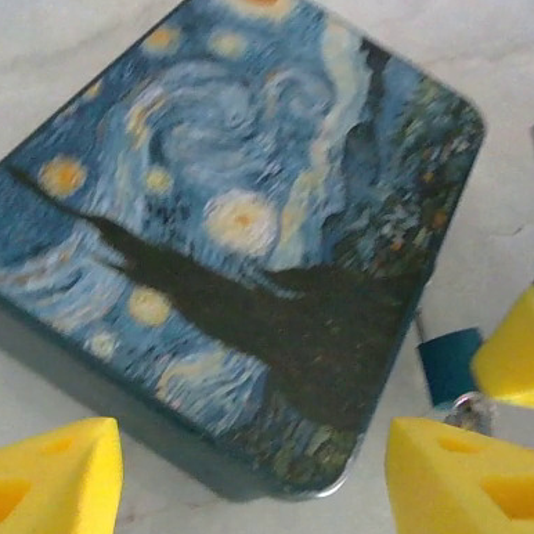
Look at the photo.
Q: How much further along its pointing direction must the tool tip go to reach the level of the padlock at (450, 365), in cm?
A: roughly 9.0 cm
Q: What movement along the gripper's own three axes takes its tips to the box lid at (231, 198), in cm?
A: left by 0.6 cm; up by 0.9 cm; forward by 9.3 cm
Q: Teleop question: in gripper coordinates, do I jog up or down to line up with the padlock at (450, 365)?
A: down
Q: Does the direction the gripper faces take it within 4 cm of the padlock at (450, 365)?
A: no
